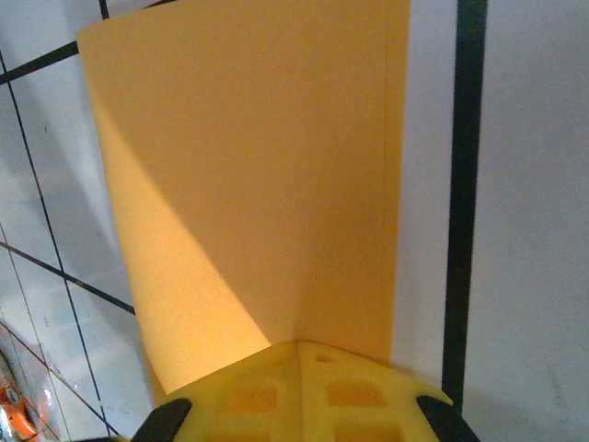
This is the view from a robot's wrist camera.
**Please identify which of the point at (195, 368) and the point at (382, 378) is nearest the camera.**
It looks like the point at (382, 378) is nearer.

**What's the distance to the point at (38, 268) from the camera position?**
Roughly 0.211 meters.

**Please tell me the depth of the point at (522, 73) as seen from the camera.**
That's 0.046 meters.

**what is distance of the point at (85, 193) to the camera**
That's 0.138 meters.

**what is distance of the point at (483, 124) to the camera**
0.050 meters.

**If I'm looking through this camera, how far away is the point at (234, 114)?**
Roughly 0.078 meters from the viewpoint.

**Find the real distance, not the image one, between the point at (85, 193) and the point at (38, 268).**
Close to 0.108 meters.

